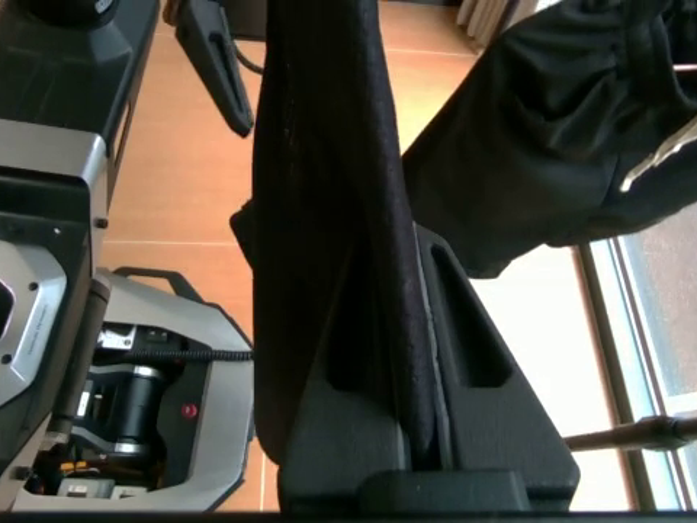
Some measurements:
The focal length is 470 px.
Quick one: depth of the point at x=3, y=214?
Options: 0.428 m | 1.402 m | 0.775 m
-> 0.428 m
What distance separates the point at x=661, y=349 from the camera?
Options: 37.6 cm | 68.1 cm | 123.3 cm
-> 123.3 cm
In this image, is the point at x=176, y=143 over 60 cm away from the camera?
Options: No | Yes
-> Yes
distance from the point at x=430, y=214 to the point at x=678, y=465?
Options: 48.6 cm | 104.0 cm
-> 104.0 cm
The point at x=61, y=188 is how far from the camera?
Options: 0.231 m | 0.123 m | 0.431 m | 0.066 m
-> 0.431 m
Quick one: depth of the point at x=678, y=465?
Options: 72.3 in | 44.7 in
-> 44.7 in
